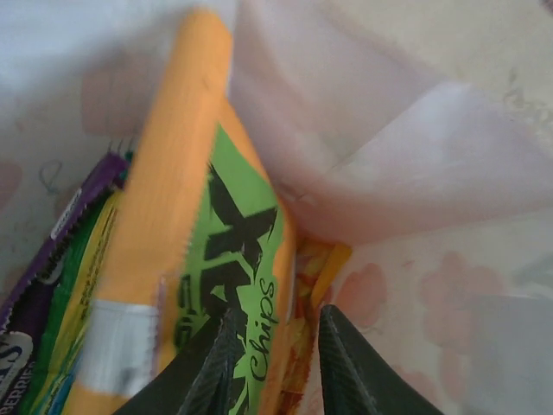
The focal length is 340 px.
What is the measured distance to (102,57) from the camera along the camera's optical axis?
0.340 ft

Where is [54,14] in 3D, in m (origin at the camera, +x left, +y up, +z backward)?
(0.057, 0.049, -0.086)

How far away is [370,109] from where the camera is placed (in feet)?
0.335

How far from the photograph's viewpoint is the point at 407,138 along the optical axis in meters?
0.105

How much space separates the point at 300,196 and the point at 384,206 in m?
0.052

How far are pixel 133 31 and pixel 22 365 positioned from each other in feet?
0.445

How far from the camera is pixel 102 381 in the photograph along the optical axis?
7.1cm

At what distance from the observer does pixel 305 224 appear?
0.224m

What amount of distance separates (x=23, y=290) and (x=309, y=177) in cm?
13.1

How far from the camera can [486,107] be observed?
0.082 meters

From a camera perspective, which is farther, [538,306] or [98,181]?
[98,181]

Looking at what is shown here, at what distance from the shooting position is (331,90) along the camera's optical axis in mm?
104

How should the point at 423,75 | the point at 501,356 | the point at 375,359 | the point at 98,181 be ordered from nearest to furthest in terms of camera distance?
the point at 375,359, the point at 423,75, the point at 501,356, the point at 98,181

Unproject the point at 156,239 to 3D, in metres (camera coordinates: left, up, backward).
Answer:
(0.026, -0.008, -0.074)

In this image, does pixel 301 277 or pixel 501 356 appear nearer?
pixel 501 356

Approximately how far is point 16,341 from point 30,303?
0.051ft

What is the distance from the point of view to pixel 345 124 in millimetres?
114

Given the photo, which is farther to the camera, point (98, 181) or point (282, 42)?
point (98, 181)

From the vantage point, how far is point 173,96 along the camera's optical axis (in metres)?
0.083

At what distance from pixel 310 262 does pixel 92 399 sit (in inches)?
6.88

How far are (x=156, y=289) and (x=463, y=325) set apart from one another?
0.382 ft

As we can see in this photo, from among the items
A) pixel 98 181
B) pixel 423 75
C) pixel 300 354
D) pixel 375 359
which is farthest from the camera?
pixel 300 354

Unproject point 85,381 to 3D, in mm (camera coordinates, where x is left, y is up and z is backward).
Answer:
(40, -38, -72)
